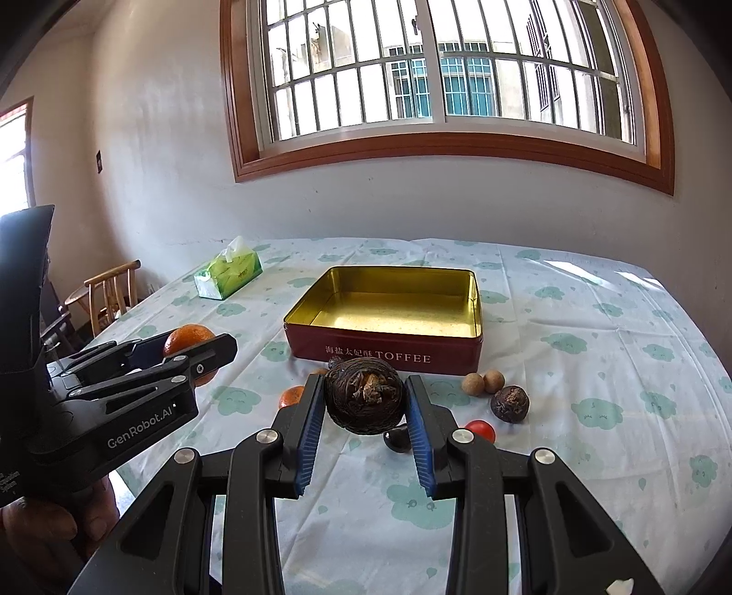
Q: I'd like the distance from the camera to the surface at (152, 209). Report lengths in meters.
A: Depth: 1.264 meters.
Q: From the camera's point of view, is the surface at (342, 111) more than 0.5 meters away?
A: Yes
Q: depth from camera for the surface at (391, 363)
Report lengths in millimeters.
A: About 311 millimeters from the camera.
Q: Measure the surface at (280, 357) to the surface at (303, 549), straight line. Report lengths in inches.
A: Around 9.6 inches.
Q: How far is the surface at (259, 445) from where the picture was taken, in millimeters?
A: It's roughly 72 millimeters from the lens.
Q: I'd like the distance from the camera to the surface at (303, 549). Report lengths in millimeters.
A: It's roughly 149 millimeters from the lens.
